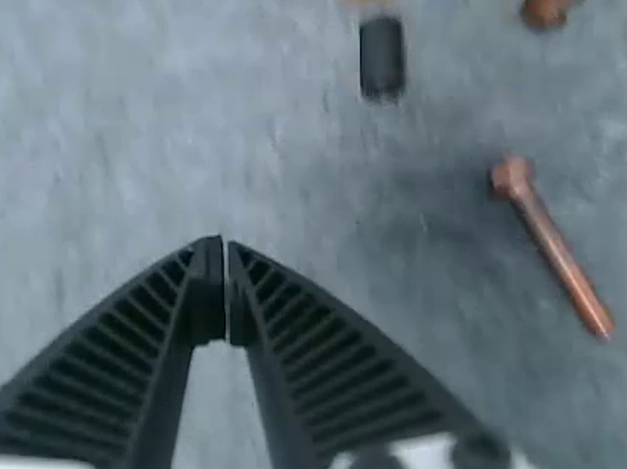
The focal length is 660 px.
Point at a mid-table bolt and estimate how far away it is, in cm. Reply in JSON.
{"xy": [555, 252], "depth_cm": 25.0}
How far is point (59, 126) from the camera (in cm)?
29.9
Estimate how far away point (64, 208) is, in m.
0.285
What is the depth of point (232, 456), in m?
0.245
